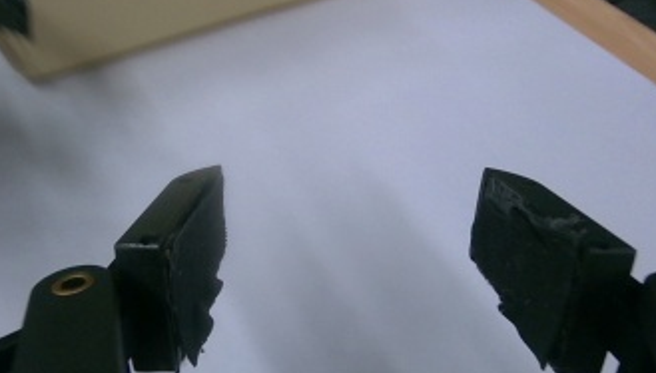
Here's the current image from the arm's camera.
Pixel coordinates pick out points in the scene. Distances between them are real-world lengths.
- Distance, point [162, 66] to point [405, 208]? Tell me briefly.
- About 200 mm, straight-line.
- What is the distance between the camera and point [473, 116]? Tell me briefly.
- The depth is 310 mm.
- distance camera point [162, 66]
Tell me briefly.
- 308 mm from the camera.
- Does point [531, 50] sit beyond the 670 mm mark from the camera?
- No
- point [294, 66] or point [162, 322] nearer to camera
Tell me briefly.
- I'd say point [162, 322].
